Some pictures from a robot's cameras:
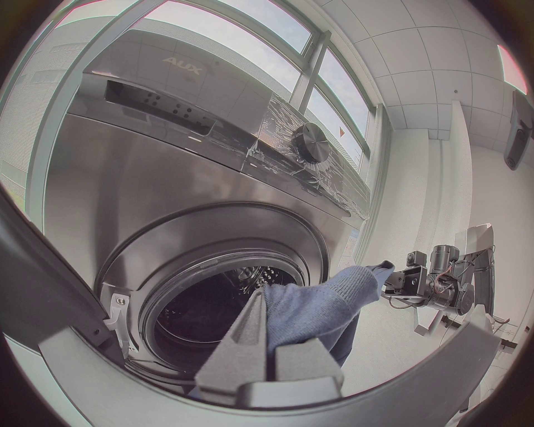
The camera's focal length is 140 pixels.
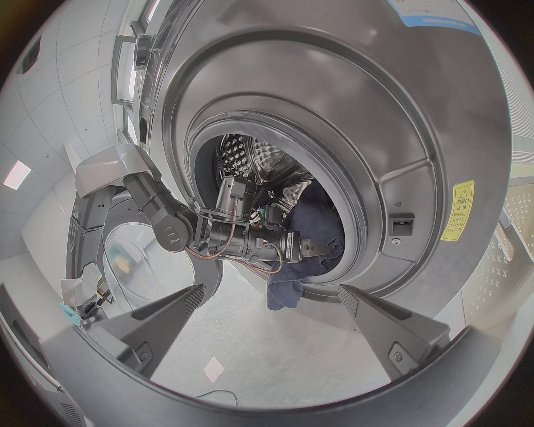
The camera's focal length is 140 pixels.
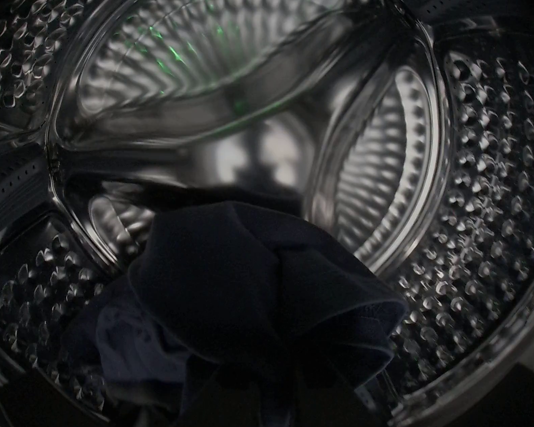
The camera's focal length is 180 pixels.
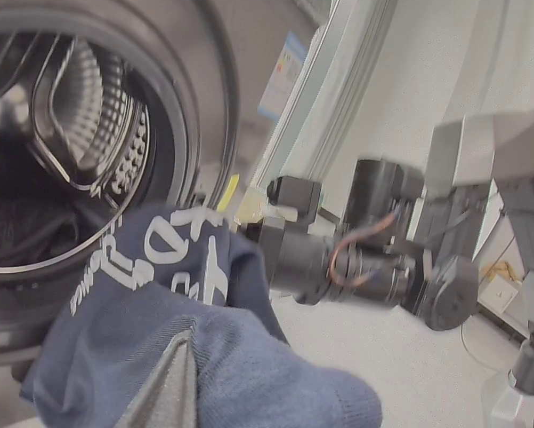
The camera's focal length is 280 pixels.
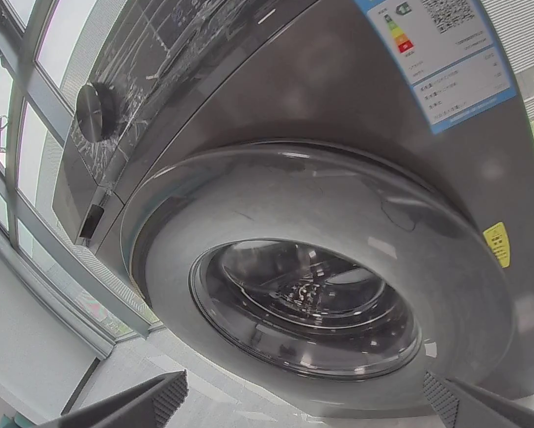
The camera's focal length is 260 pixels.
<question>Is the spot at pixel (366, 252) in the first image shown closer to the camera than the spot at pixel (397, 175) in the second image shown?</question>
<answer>No</answer>
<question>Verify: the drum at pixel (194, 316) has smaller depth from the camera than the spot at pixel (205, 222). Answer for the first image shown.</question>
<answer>No</answer>
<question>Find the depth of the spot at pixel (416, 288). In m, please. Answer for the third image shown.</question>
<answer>0.184m</answer>
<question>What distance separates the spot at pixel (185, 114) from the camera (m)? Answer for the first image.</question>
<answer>0.107m</answer>
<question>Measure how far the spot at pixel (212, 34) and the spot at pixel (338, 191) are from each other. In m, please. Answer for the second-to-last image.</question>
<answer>2.355m</answer>
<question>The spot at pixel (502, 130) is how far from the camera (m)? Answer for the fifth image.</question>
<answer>0.130m</answer>
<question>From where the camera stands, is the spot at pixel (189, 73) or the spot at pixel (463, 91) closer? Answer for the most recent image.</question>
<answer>The spot at pixel (463, 91)</answer>
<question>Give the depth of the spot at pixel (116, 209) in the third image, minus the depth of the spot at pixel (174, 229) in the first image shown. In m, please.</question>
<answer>0.033m</answer>
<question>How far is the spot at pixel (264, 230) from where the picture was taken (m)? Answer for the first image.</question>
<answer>0.195m</answer>
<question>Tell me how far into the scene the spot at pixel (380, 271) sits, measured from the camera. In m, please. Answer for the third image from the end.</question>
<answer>0.232m</answer>
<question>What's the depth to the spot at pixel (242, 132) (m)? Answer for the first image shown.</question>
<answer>0.135m</answer>
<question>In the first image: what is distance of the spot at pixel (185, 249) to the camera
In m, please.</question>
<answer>0.146m</answer>
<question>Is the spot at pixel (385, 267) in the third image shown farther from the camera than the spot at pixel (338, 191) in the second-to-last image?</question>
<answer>No</answer>
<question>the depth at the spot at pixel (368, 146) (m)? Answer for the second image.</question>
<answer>0.082m</answer>
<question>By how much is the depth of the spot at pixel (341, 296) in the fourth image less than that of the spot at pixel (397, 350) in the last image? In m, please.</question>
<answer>0.109m</answer>
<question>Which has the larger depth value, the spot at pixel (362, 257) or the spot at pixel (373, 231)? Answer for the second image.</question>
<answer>The spot at pixel (362, 257)</answer>
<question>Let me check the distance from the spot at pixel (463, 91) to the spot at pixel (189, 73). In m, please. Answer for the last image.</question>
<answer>0.193m</answer>
